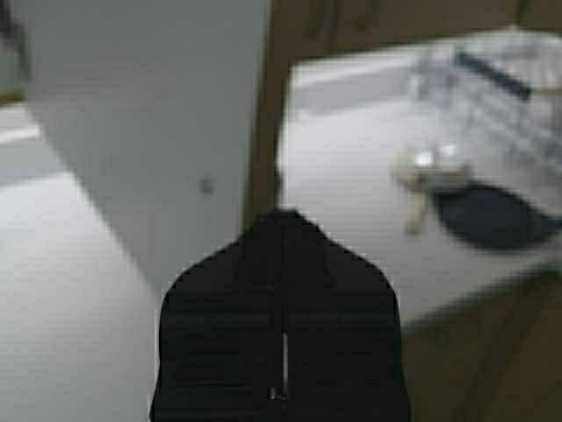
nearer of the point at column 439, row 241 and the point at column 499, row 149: the point at column 439, row 241
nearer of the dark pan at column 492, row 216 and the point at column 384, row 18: the point at column 384, row 18
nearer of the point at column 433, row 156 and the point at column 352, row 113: the point at column 433, row 156
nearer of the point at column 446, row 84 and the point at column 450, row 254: the point at column 450, row 254
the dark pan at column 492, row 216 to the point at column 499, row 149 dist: 24.4 cm
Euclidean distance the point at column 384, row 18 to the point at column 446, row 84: 55.5 cm
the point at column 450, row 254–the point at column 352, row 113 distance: 48.7 cm
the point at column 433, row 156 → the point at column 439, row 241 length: 19.0 cm
